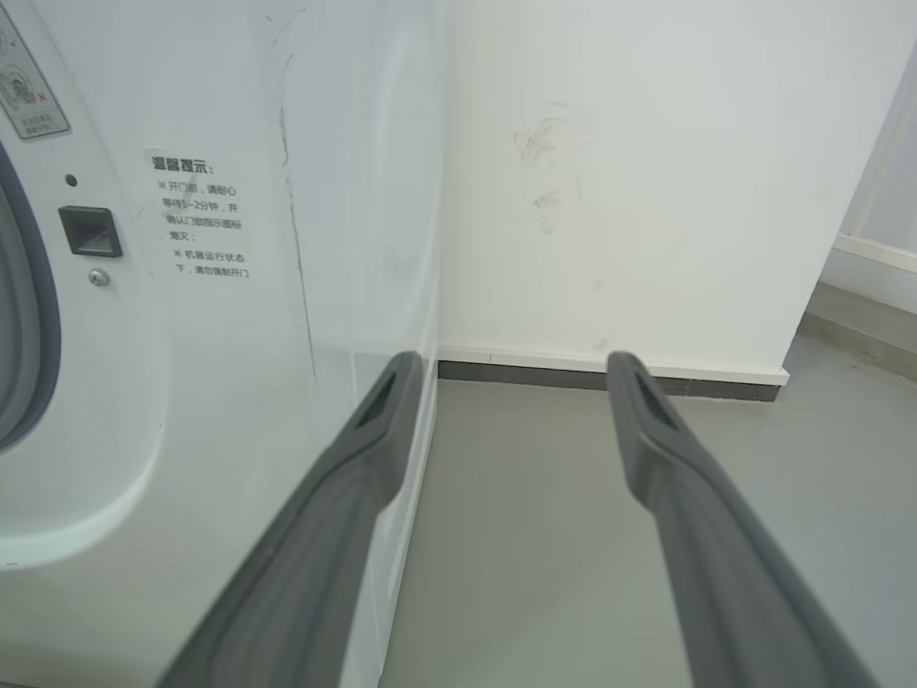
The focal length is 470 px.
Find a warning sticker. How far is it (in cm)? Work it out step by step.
Pixel: (198, 202)
Edge pixels: (191, 156), (209, 277)
Apparent size = √((209 − 191)² + (277 − 156)²) = 122 px
Real size ≈ 4.8 cm
Distance from the camera = focal length × real size / apparent size = 470 × 4.8 / 122 = 18.5 cm
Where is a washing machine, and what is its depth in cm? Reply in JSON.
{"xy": [172, 151], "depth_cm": 17.1}
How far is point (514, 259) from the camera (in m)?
0.852
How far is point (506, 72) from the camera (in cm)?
70.7
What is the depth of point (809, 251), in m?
0.836
